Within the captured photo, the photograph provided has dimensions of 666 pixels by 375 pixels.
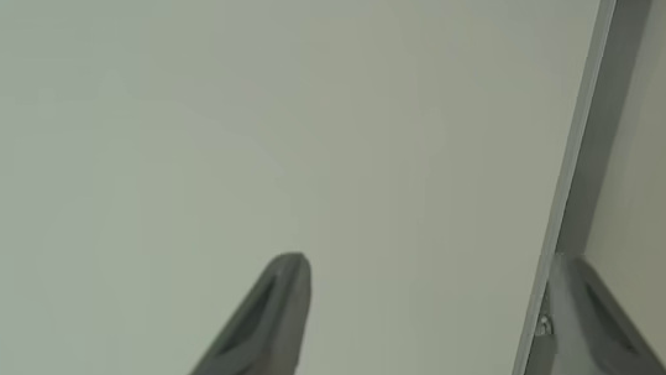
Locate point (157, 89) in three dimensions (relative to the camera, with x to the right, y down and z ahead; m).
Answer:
(-0.184, -0.101, 0.703)

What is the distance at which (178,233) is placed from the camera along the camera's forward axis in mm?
762

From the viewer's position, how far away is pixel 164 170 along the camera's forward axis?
0.733 meters

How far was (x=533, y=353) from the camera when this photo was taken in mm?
913

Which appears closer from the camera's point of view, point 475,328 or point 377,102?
point 377,102

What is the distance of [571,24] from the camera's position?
709mm

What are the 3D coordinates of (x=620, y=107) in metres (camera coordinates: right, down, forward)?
(0.360, -0.102, 0.746)

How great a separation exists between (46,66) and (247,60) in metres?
0.200

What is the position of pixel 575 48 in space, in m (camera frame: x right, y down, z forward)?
(0.287, -0.164, 0.719)

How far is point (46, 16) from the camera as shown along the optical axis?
0.665 metres

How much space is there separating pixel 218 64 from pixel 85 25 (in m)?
0.131

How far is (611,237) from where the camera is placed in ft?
2.469

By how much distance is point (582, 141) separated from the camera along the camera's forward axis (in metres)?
0.777

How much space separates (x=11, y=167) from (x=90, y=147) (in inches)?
3.34

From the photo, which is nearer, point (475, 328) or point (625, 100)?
point (625, 100)

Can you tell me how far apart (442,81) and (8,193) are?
499mm

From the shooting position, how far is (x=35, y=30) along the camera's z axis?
0.667 m

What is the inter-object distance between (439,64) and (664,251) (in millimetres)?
331

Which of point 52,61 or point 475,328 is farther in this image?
point 475,328

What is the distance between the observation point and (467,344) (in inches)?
34.31

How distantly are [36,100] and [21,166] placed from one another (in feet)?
0.247
